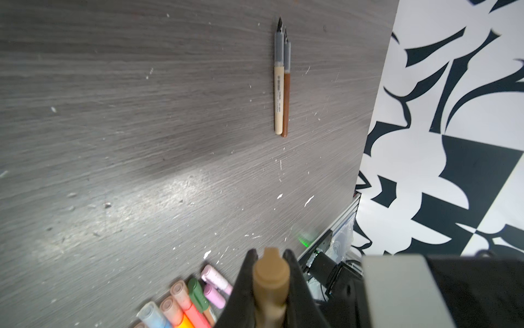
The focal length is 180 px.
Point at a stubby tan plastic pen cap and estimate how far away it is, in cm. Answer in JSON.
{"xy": [271, 267], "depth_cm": 7.1}
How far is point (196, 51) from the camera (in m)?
0.157
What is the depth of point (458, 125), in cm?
45.0
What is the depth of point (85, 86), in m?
0.118
